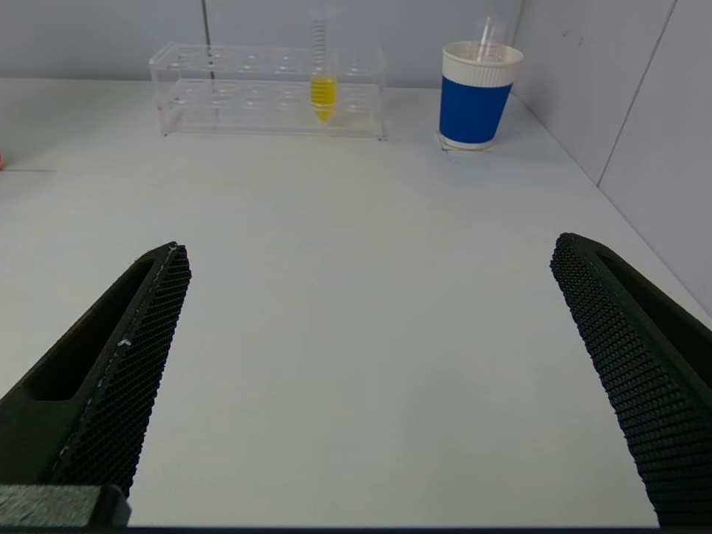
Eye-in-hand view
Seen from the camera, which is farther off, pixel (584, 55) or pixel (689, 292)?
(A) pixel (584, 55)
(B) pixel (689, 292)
(A) pixel (584, 55)

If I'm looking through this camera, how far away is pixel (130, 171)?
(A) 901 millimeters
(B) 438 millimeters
(B) 438 millimeters

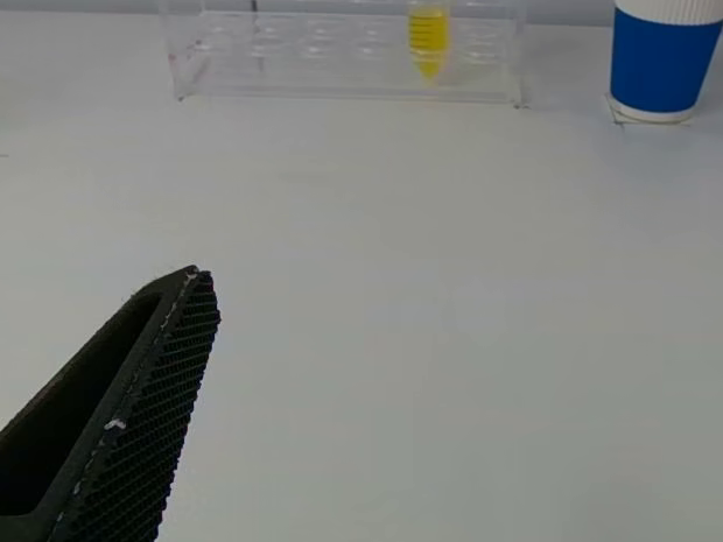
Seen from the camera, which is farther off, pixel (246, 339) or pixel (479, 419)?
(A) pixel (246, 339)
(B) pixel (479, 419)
(A) pixel (246, 339)

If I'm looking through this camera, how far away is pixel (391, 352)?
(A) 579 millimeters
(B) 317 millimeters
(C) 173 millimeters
(B) 317 millimeters

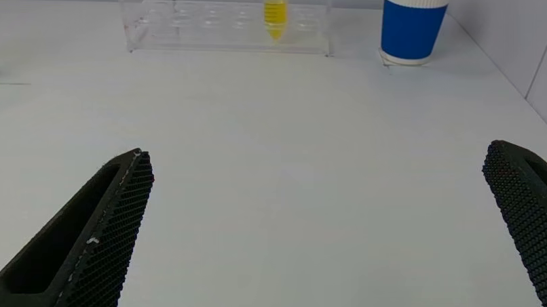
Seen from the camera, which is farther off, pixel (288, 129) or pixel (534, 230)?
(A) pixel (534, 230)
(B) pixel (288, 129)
(B) pixel (288, 129)

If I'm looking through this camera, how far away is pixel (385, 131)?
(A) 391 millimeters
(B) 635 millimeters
(A) 391 millimeters

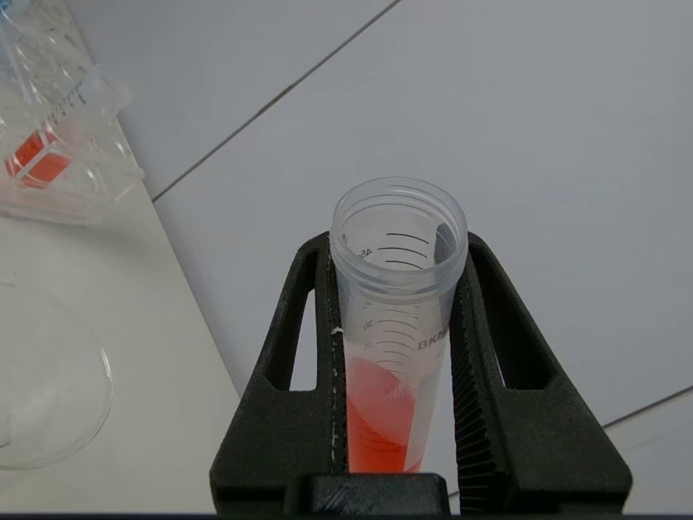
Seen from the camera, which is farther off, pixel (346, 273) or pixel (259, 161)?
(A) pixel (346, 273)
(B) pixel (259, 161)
(B) pixel (259, 161)

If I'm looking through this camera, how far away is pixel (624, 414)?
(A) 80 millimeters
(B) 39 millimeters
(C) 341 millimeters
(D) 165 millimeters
(C) 341 millimeters

